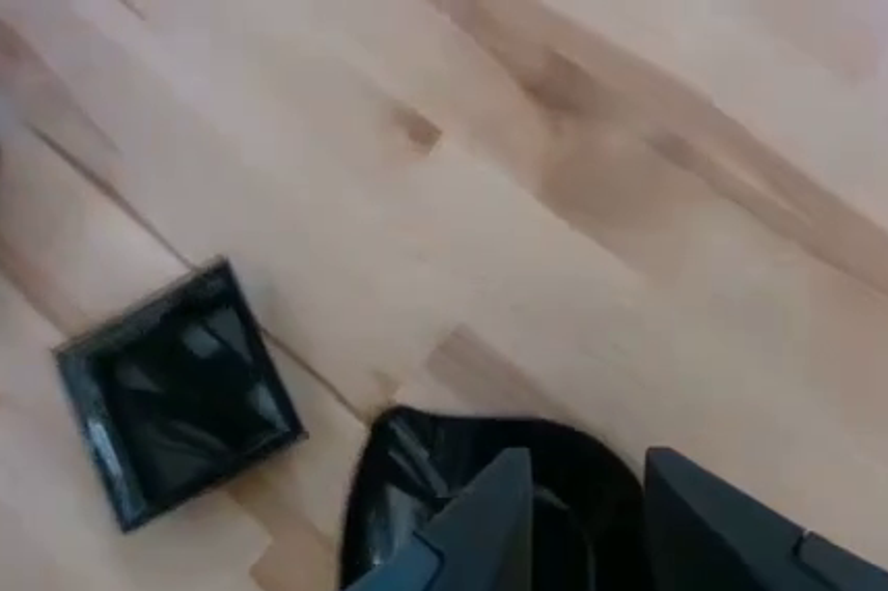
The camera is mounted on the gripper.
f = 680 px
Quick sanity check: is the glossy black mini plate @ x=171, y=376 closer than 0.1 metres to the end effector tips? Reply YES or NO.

NO

